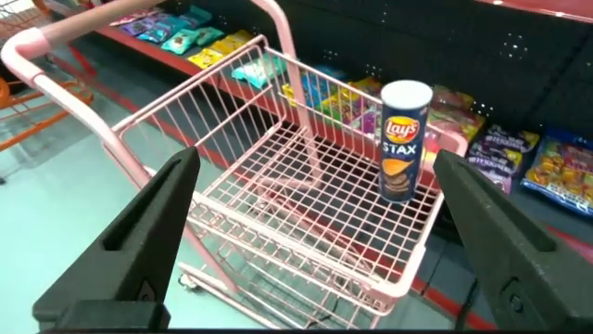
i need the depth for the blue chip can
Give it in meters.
0.444 meters, roughly.
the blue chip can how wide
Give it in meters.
I'd put it at 0.064 meters.
